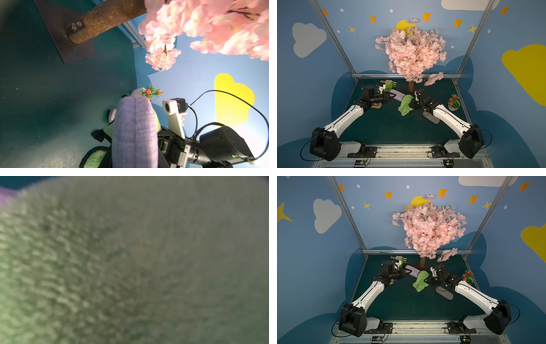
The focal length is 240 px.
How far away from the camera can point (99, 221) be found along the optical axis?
5.4 cm

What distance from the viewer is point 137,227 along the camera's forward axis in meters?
0.055

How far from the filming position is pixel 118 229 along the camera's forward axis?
0.178 feet

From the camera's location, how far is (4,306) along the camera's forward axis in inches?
1.90

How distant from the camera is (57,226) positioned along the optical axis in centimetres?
5.2

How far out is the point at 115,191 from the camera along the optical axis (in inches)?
2.27
